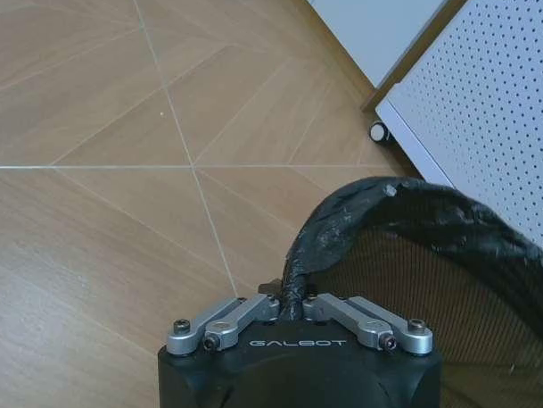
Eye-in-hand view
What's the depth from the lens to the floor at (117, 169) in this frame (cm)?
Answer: 51.2 centimeters
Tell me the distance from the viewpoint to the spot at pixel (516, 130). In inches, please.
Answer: 24.8 inches
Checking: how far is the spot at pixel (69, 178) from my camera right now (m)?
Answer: 0.471 meters
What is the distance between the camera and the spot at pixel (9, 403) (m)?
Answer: 0.312 meters
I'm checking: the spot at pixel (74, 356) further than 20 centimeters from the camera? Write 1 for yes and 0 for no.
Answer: 1
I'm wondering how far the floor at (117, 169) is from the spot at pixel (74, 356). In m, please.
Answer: 0.262 meters
